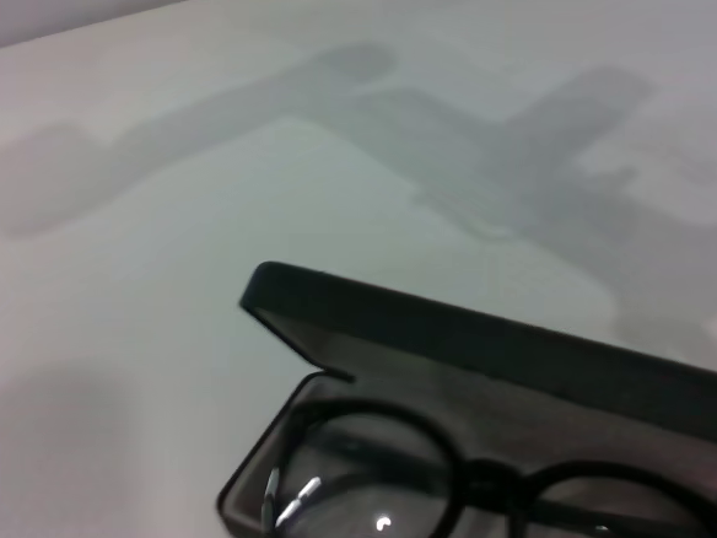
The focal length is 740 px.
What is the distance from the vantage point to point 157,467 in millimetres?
258

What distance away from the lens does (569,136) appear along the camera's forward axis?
0.379 meters

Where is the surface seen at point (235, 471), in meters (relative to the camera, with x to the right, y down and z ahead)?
(-0.042, 0.069, 0.252)

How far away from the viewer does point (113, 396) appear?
0.285 metres

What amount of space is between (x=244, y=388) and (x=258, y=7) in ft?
1.180

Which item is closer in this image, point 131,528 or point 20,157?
point 131,528

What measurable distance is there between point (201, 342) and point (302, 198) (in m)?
0.099

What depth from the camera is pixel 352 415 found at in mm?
261

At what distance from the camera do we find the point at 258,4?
0.555 metres

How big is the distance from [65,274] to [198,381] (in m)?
0.101

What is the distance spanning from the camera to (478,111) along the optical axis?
40.7 centimetres

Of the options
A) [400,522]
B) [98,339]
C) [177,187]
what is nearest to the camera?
[400,522]

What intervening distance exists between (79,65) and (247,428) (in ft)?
1.137

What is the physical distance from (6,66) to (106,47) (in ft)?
0.229

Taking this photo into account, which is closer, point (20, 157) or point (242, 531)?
point (242, 531)

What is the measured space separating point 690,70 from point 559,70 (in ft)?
0.226

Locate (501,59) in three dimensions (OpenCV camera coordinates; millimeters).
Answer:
(85, -124, 446)

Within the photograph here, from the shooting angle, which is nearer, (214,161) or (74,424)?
(74,424)

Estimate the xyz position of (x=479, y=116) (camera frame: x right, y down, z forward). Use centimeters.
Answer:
(6.5, -8.2, 40.3)

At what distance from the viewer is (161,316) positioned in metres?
0.315

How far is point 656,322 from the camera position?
0.281m

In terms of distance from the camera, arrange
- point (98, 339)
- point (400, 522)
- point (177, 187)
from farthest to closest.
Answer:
point (177, 187)
point (98, 339)
point (400, 522)

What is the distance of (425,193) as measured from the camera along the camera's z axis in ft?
1.175
